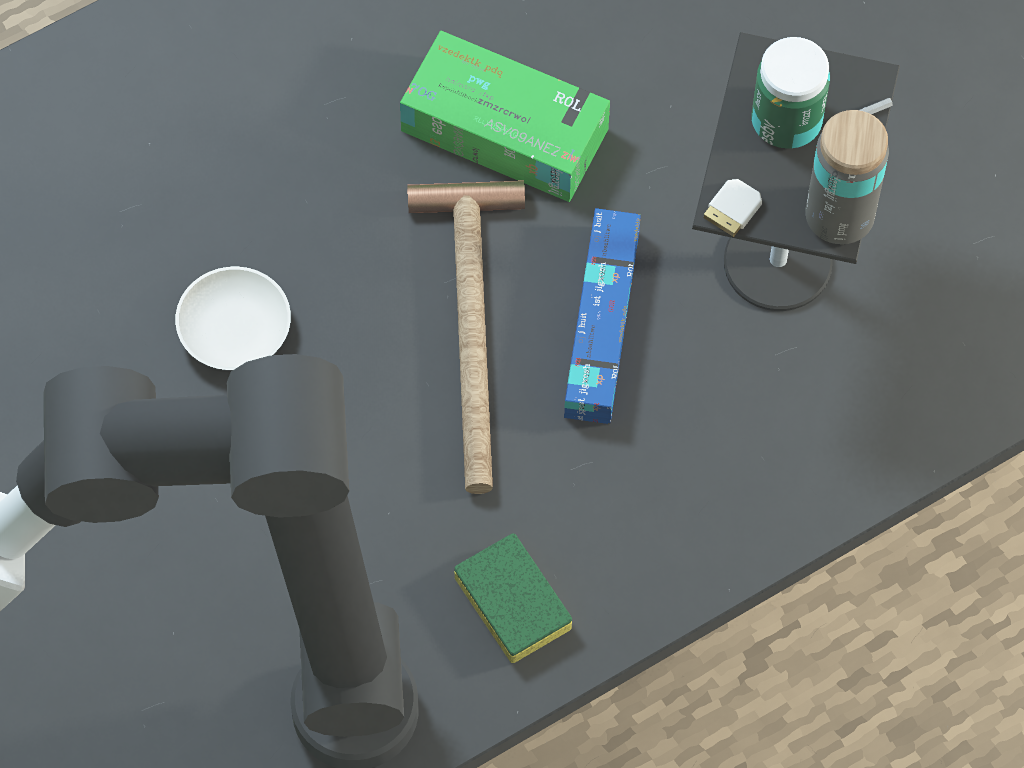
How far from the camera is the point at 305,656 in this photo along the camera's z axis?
3007 mm

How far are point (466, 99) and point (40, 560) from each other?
591 mm

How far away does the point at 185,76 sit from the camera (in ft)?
11.132

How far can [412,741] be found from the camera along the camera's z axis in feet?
10.200

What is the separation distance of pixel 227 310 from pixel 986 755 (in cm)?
110.6

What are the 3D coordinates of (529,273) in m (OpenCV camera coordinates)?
(0.016, -0.104, 3.306)

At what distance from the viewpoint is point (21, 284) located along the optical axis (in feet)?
10.817

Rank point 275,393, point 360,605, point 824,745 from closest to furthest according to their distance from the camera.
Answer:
point 275,393
point 360,605
point 824,745

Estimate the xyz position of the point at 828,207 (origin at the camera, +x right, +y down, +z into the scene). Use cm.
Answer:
(27.0, -15.1, 300.3)

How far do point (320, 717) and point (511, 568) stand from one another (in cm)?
25.7

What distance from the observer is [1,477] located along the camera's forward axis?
3214 millimetres

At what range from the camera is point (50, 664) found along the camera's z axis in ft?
10.293

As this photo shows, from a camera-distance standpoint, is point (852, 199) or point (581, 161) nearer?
point (852, 199)

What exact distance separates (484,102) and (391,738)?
630mm

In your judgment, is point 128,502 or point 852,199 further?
point 852,199

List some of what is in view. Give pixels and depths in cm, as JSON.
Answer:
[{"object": "box", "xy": [504, 115], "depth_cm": 331.2}]

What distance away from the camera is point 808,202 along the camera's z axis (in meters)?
3.041

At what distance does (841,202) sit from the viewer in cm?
298.6
